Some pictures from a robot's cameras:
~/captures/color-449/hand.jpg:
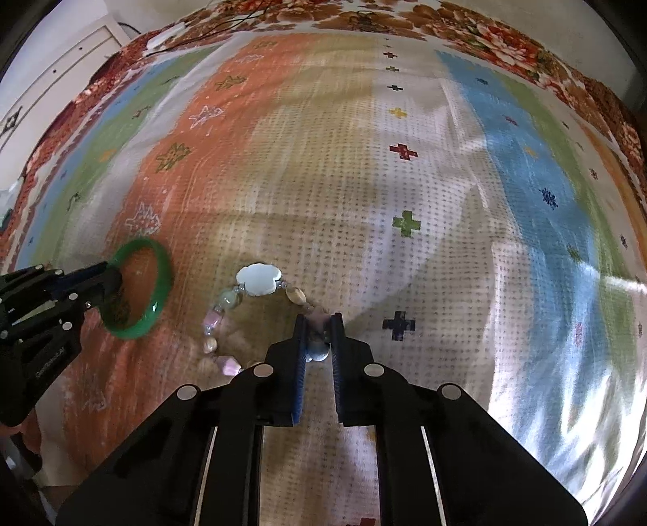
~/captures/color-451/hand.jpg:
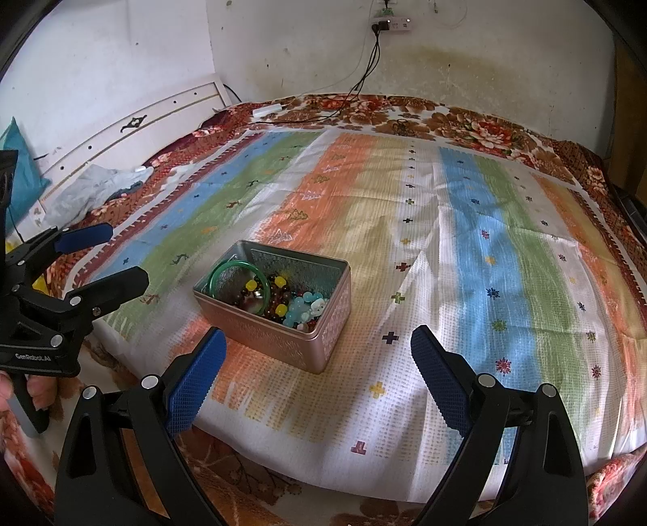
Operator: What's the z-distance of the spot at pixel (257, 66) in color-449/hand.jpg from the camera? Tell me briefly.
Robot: Somewhere near 23.6 cm.
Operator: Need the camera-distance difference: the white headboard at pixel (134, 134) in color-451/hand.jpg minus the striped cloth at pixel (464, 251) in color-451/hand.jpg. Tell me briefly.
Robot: It's 38.3 cm deeper.
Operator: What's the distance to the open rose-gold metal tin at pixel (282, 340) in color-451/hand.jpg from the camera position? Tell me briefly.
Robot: 19.9 cm, roughly.
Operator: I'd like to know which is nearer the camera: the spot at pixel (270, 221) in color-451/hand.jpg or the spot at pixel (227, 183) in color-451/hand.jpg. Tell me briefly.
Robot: It's the spot at pixel (270, 221) in color-451/hand.jpg.
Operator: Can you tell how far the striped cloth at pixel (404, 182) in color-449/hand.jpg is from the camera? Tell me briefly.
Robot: Roughly 14.4 cm.
